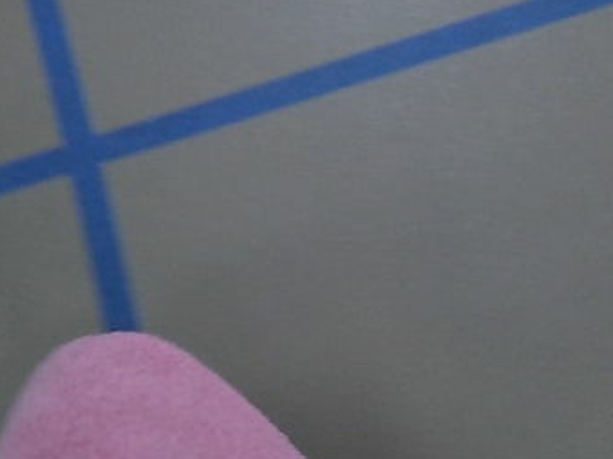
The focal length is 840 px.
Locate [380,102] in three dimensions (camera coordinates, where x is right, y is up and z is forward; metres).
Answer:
(0.022, 0.038, 0.253)

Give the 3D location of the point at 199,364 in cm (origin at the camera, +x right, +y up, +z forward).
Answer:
(-2.8, -3.5, 21.5)

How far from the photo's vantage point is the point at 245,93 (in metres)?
0.255

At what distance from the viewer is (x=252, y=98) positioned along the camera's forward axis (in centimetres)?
25.5

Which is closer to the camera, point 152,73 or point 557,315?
point 557,315

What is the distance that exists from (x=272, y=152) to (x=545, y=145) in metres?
0.080

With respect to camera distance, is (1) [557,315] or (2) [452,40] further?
(2) [452,40]

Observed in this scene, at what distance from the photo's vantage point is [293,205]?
245 mm

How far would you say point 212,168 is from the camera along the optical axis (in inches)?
9.79

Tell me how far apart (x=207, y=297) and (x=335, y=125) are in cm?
6.4

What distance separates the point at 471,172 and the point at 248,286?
73mm

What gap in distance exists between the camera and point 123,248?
24.3 centimetres

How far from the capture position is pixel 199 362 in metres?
0.234

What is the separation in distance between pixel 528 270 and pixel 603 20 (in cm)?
8.1

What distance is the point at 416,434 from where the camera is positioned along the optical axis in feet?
0.747

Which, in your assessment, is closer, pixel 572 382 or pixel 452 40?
pixel 572 382

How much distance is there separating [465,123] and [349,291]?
61 millimetres

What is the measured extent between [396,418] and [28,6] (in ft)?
0.558

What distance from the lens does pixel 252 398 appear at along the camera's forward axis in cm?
23.1

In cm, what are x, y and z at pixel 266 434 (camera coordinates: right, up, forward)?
(-1.0, -5.0, 20.1)

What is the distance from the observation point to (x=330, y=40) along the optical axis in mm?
259
